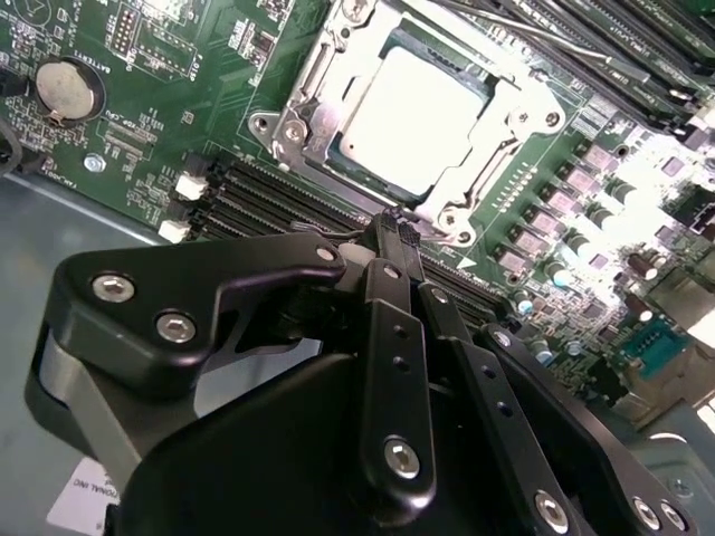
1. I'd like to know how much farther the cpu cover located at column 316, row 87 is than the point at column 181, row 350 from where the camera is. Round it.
9 centimeters, approximately.
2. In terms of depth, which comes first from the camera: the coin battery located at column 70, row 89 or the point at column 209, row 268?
The point at column 209, row 268 sits closer.
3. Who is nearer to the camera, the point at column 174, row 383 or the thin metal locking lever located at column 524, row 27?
The point at column 174, row 383 is in front.
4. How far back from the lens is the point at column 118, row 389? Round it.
Looks like 7 centimeters.
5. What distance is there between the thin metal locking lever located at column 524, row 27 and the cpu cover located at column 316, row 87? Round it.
Best guess: 7 centimeters.
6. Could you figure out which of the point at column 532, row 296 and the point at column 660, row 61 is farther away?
The point at column 532, row 296 is more distant.
